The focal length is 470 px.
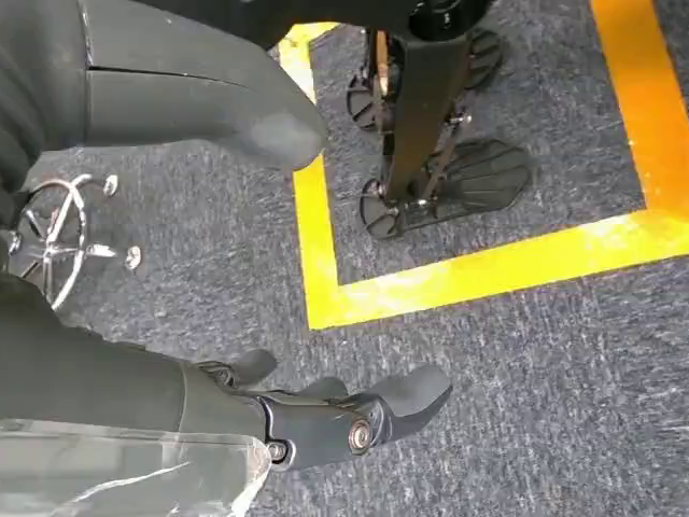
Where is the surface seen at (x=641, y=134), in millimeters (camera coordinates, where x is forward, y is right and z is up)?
(588, 367, 154)

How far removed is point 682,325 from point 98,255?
3.544 feet

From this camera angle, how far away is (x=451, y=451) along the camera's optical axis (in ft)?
2.037

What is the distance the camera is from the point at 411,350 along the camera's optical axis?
0.674 meters

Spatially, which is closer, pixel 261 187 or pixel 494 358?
pixel 494 358

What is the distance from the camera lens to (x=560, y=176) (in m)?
0.623

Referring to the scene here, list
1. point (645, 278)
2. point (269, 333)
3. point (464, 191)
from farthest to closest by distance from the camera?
1. point (269, 333)
2. point (464, 191)
3. point (645, 278)

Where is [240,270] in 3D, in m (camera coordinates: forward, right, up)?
(0.852, -0.192, -0.023)

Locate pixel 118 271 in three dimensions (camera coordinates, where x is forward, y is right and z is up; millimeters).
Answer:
(1005, -498, -30)

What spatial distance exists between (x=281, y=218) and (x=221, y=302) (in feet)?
0.636

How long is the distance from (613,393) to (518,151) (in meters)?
0.329

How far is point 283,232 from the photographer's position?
2.703 ft

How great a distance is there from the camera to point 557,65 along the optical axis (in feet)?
2.135

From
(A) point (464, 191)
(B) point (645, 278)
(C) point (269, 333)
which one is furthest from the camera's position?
(C) point (269, 333)

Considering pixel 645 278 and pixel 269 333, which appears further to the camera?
pixel 269 333

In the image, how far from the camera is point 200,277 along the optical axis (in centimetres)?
89.3

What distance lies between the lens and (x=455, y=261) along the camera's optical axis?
668mm

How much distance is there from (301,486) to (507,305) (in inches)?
16.23

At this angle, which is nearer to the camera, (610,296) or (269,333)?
(610,296)

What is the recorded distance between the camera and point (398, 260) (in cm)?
71.1

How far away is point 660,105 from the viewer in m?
0.584

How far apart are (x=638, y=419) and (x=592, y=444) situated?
2.28 inches

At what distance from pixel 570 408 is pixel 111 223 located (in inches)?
38.50
